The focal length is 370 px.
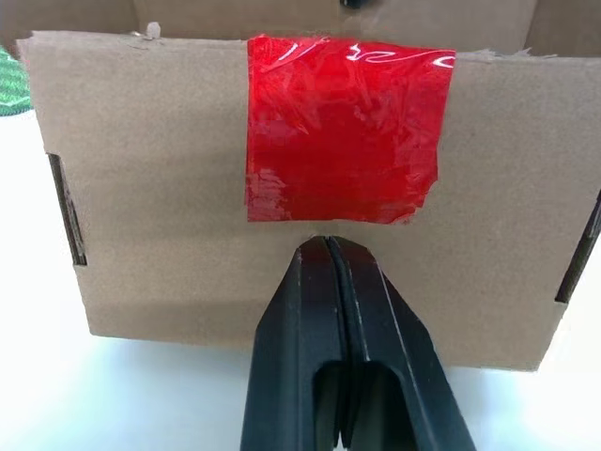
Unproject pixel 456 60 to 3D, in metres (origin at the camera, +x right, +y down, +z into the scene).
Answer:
(0.032, -0.035, 0.075)

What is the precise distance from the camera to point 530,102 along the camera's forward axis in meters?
0.080

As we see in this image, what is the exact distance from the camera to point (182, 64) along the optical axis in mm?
79

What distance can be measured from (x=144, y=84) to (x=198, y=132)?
0.050 feet

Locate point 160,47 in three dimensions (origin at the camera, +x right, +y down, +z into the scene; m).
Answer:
(-0.029, -0.038, 0.076)

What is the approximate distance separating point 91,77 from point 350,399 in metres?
0.085

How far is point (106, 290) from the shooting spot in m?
0.106

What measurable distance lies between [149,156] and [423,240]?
0.234ft

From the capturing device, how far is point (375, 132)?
0.271 feet

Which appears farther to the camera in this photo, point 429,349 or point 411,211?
point 411,211

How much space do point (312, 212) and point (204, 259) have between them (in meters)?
0.032

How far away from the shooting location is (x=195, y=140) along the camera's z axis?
0.284ft

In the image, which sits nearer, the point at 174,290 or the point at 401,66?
the point at 401,66

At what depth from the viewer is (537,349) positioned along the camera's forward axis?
0.108 metres

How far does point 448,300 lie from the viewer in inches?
4.03

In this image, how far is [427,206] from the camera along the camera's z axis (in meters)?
0.092

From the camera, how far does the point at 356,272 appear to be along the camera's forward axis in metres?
0.072

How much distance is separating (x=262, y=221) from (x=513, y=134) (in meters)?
0.062

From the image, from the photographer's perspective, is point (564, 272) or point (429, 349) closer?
point (429, 349)

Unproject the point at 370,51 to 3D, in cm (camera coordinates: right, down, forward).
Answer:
(1.4, -3.6, 7.5)

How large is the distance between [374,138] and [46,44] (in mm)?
73
